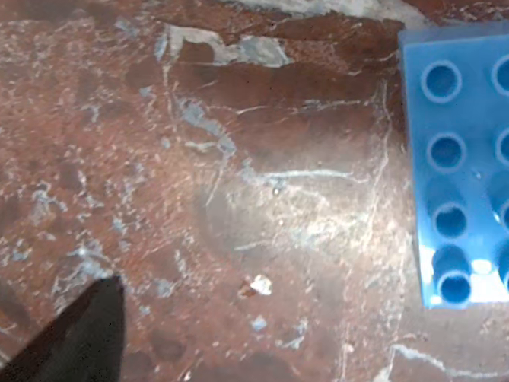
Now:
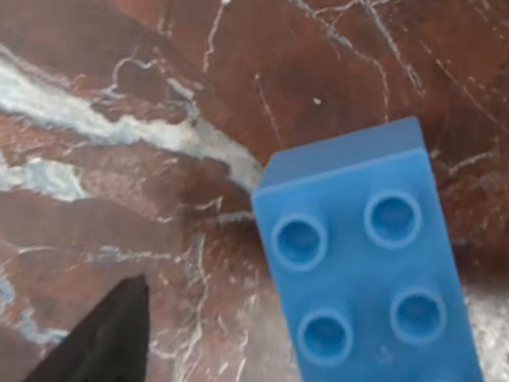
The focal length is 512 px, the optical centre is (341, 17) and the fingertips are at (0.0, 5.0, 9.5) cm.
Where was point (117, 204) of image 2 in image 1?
[315, 65]
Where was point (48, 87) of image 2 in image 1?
out of view
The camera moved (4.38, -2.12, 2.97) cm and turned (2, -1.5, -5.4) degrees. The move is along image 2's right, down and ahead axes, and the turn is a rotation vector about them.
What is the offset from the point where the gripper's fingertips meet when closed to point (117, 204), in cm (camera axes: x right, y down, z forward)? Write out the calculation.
Same point in image 1: (315, 65)
Lens distortion: small
With the camera's turn undone = (315, 65) rotated by (-2, 1.5, 5.4) degrees = (323, 81)
Parallax in x = 323 - 117 = 206 px
Pixels from centre = 323 - 341 = -18 px
Depth = (focal length × move right - pixels from centre × move ahead) / parallax = (512 × 4.38 - (-18) × 2.97) / 206 = (2242.56 - (-53.46)) / 206 = 2296.02 / 206 = 11.1 cm
Right of the camera ≈ -4.9 cm
Down from the camera ≈ 3.8 cm
From the fingertips = (right, down, depth) - fingertips = (-4.9, 3.8, 11.1) - (0.0, 5.0, 9.5) = (-4.9, -1.2, 1.6) cm
Between the fingers? no
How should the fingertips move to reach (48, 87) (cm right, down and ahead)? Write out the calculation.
Same point in image 1: out of view, so can't triangulate
Depth ≈ 10.9 cm
Right of the camera = (x - centre x) × depth / focal length = (48 - 341) × 10.9 / 512 = -6.2 cm
Down from the camera = (y - centre y) × depth / focal length = (87 - 17) × 10.9 / 512 = 1.5 cm
From the fingertips = (right, down, depth) - fingertips = (-6.2, 1.5, 10.9) - (0.0, 5.0, 9.5) = (-6.2, -3.5, 1.4) cm
Between the fingers? no
